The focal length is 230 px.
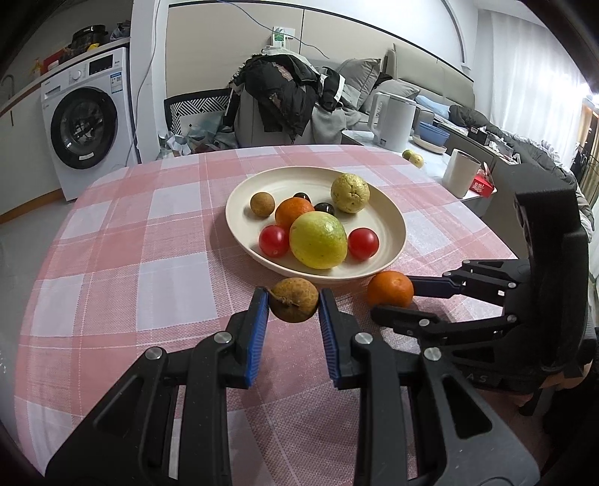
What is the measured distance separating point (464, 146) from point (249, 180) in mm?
1511

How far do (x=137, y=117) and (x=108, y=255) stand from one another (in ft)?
5.42

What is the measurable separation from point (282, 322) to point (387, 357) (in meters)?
0.15

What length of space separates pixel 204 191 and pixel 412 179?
453 mm

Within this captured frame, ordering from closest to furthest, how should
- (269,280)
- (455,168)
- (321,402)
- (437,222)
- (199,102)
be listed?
1. (321,402)
2. (269,280)
3. (437,222)
4. (455,168)
5. (199,102)

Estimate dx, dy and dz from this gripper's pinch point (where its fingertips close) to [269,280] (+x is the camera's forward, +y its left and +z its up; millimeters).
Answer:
(107, 25, -13)

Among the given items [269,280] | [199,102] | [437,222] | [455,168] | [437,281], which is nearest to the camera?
[437,281]

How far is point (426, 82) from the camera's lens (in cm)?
219.2

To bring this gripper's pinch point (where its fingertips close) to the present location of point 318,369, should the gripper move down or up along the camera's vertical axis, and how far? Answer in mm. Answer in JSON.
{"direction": "down", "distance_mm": 78}

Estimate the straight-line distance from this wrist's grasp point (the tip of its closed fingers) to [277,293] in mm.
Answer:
12

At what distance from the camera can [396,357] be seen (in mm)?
70

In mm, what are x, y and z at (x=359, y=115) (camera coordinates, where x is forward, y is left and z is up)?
(1518, -497, 904)

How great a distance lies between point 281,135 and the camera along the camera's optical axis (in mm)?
1406

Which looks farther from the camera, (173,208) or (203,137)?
(203,137)

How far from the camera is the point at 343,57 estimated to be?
6.520ft

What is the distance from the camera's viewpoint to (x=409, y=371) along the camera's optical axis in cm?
6.2

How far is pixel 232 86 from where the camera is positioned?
4.211ft

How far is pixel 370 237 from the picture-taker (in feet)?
0.83

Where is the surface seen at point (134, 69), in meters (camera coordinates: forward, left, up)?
(0.999, 1.121, 1.167)

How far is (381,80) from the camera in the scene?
177.2 centimetres

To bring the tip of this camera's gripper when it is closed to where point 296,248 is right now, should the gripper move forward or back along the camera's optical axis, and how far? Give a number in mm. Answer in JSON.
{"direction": "forward", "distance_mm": 101}

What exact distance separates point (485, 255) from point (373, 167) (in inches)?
12.54

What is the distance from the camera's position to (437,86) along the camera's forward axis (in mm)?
2249

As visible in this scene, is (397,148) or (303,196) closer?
(303,196)

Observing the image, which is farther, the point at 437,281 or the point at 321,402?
the point at 437,281

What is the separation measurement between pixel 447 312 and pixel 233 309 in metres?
0.24

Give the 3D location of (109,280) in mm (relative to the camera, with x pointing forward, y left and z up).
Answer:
(206, 219, -54)
